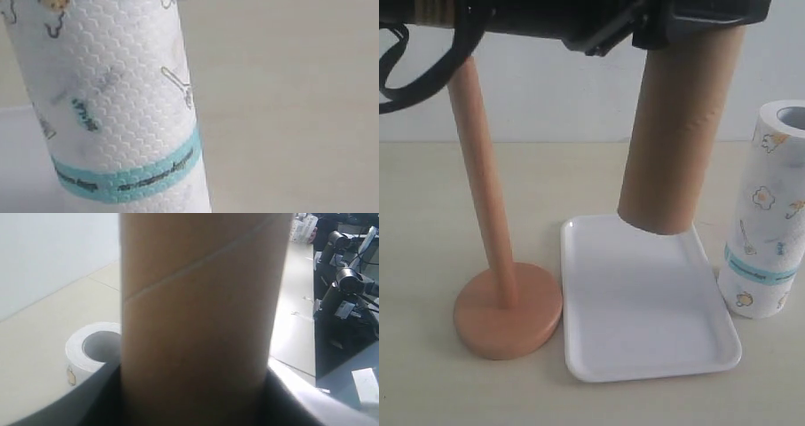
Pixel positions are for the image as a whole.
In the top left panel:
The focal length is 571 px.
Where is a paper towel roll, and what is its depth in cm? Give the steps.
Pixel: (106, 85)
Opposite edges: (27, 92), (182, 38)
Apparent size = √((182 − 27)² + (92 − 38)²) = 164 px
Physical size ≈ 7.9 cm
Depth = focal length × physical size ÷ apparent size = 571 × 7.9 ÷ 164 = 27.5 cm
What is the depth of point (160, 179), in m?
0.304
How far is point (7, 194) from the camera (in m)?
0.413
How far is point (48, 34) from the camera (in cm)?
24.8
